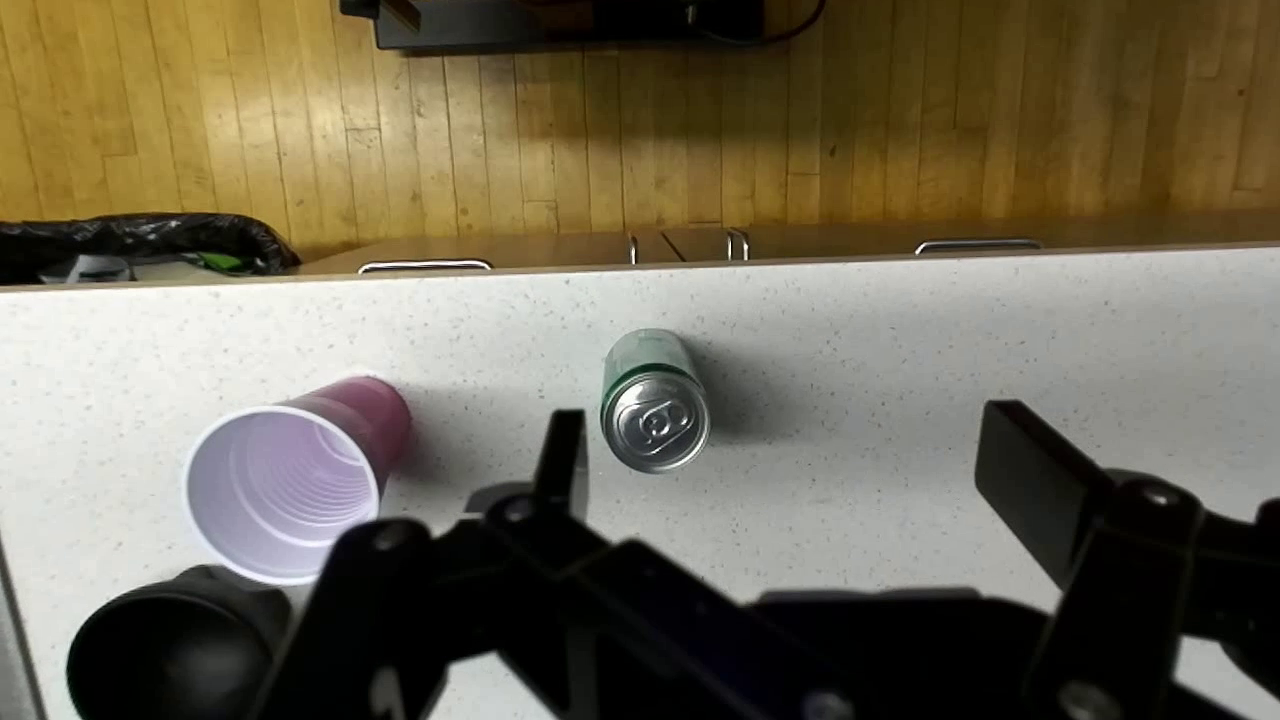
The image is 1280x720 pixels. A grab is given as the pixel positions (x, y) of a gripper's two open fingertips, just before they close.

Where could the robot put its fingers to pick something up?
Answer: [[584, 416], [722, 391]]

